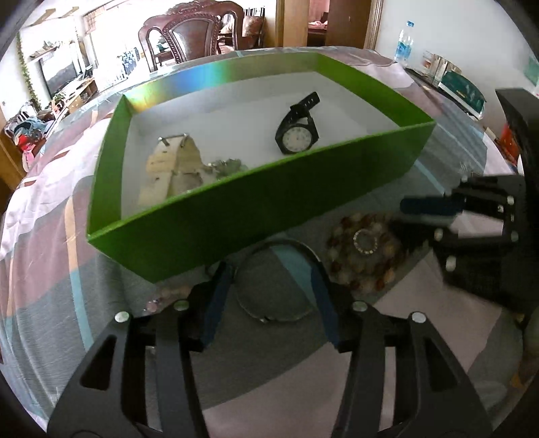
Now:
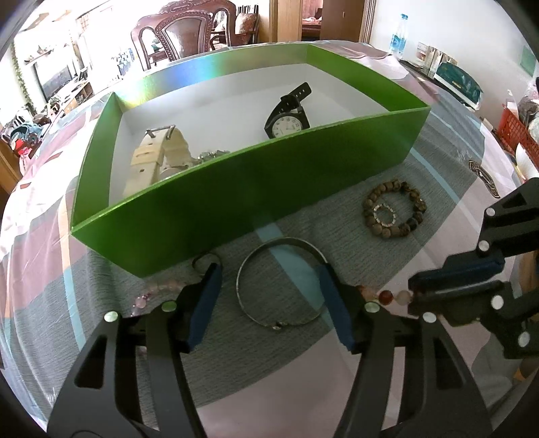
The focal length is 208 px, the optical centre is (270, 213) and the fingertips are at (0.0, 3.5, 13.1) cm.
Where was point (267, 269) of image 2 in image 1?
[275, 274]
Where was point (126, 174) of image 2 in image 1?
[139, 180]
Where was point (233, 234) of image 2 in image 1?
[245, 242]
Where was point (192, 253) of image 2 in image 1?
[205, 260]
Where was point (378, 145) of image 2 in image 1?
[384, 159]
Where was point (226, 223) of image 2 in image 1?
[240, 232]
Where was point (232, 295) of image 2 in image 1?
[243, 299]
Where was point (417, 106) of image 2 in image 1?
[423, 121]
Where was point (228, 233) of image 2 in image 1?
[240, 241]
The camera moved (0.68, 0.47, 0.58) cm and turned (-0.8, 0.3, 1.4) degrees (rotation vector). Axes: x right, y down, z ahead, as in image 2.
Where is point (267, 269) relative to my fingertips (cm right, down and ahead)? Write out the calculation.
Match in image 1: (275, 274)
Lens distortion: small
Without the rotation = (275, 274) rotated by (0.8, -0.3, -1.4) degrees = (275, 271)
Disparity in x = 275 - 267 = 8 px, too small to triangulate
Estimated depth ≈ 13.1 cm
Right of the camera = (x - centre x) * depth / focal length = (267 - 270) * 13.1 / 208 = -0.2 cm
Down from the camera = (y - centre y) * depth / focal length = (269 - 213) * 13.1 / 208 = 3.5 cm
Offset = (right, down, depth) - fingertips = (-0.2, 3.5, 13.1) - (0.0, 3.5, 13.1) = (-0.2, 0.0, 0.0) cm
If I closed now, would that point be between the fingertips? yes
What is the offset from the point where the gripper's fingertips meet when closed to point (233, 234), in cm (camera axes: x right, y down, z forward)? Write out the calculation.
Match in image 1: (245, 242)
Lens distortion: small
Without the rotation = (245, 242) rotated by (0.8, -0.3, -1.4) degrees = (245, 240)
Disparity in x = 245 - 233 = 12 px
Pixels from centre = 245 - 270 = -25 px
Depth = (focal length * move right - pixels from centre * move ahead) / disparity = (208 * 0.68 - (-25) * 0.58) / 12 = (141.44 - (-14.5)) / 12 = 155.94 / 12 = 13.0 cm
Right of the camera = (x - centre x) * depth / focal length = (233 - 270) * 13.0 / 208 = -2.3 cm
Down from the camera = (y - centre y) * depth / focal length = (234 - 213) * 13.0 / 208 = 1.3 cm
Offset = (right, down, depth) - fingertips = (-2.3, 1.3, 13.0) - (0.0, 3.5, 13.1) = (-2.3, -2.2, -0.1) cm
If I closed now, would that point be between the fingertips? no
